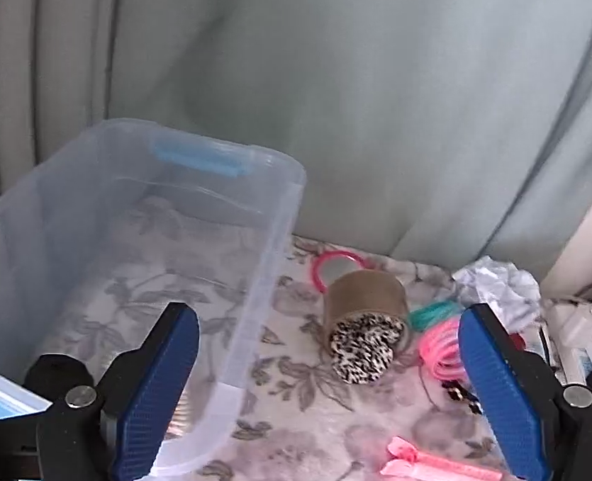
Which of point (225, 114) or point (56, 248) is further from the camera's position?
point (225, 114)

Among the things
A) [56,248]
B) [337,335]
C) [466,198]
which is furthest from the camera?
[466,198]

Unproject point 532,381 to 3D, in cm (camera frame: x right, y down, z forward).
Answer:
(4.8, 3.0, 7.7)

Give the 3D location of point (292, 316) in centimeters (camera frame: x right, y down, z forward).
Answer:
(-0.4, 7.9, 45.1)

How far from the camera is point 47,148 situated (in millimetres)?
389

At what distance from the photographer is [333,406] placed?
0.370 metres

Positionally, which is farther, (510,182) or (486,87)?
(510,182)

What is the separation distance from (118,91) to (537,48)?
0.436 meters

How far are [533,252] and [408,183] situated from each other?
0.203m

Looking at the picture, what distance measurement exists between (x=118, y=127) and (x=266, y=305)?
0.800 ft

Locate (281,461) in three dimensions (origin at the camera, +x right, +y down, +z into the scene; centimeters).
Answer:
(-1.4, 17.8, 31.8)

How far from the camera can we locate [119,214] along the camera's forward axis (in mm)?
431

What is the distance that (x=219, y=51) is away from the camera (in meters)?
0.419

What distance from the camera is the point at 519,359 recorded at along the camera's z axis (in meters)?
0.084

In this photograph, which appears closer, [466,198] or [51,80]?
[51,80]

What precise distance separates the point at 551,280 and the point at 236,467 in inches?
19.42

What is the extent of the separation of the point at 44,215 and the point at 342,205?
1.075 feet

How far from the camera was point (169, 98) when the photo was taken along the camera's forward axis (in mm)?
455

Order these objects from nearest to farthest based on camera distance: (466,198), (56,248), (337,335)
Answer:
1. (56,248)
2. (337,335)
3. (466,198)

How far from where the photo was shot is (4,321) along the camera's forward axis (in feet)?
0.879

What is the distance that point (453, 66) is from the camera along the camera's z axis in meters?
0.377

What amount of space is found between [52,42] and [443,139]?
401mm

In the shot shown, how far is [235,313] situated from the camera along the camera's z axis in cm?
43.6
